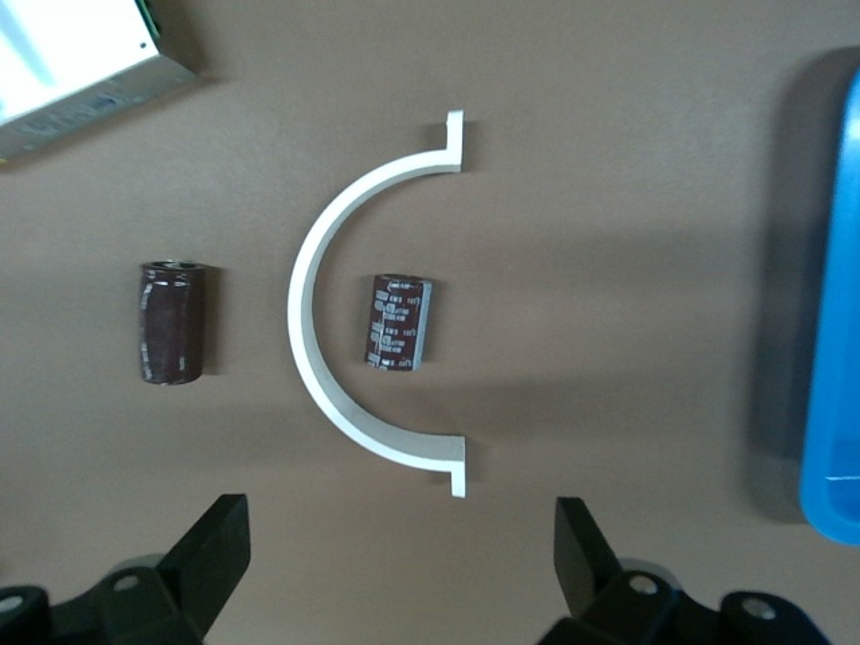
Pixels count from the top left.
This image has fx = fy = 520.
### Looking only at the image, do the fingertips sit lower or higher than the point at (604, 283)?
lower

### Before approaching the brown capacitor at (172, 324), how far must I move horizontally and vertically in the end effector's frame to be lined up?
left by 4.9 inches / up by 2.2 inches

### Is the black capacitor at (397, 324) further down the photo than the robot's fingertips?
no

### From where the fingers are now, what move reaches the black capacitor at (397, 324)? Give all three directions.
left by 0.3 inches / up by 2.2 inches / forward by 4.0 inches

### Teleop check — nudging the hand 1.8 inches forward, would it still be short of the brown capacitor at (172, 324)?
yes

